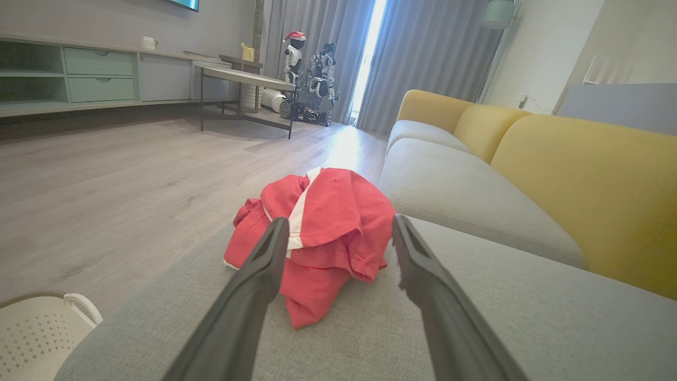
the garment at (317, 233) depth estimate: 0.27 m.
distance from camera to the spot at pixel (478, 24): 3.09 m.
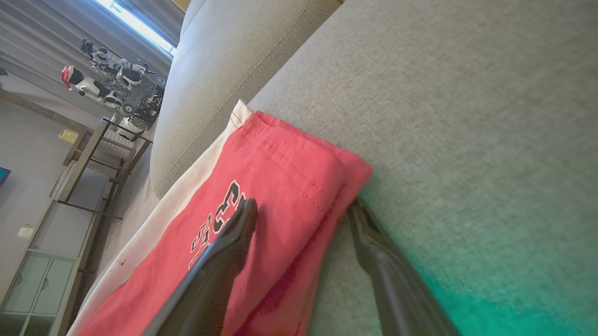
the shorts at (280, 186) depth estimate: 0.10 m.
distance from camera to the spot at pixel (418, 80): 0.11 m.
